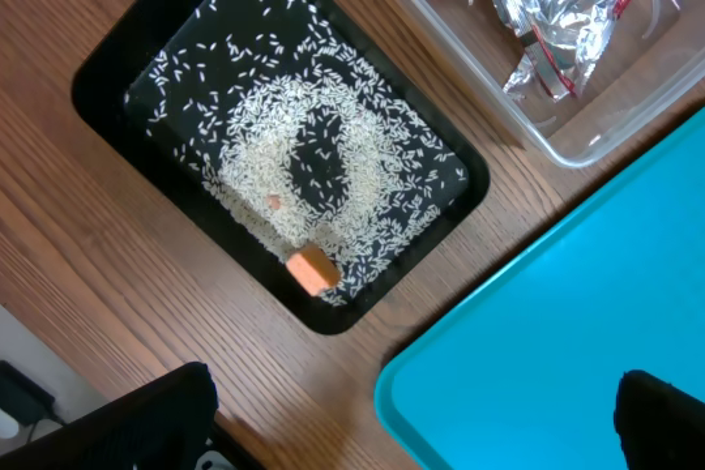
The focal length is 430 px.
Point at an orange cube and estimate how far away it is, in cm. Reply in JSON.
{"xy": [312, 268], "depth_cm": 32.2}
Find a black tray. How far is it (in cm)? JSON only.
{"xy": [152, 20], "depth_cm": 30.5}
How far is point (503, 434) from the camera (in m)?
0.390
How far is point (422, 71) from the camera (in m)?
0.336
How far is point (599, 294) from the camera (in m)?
0.367
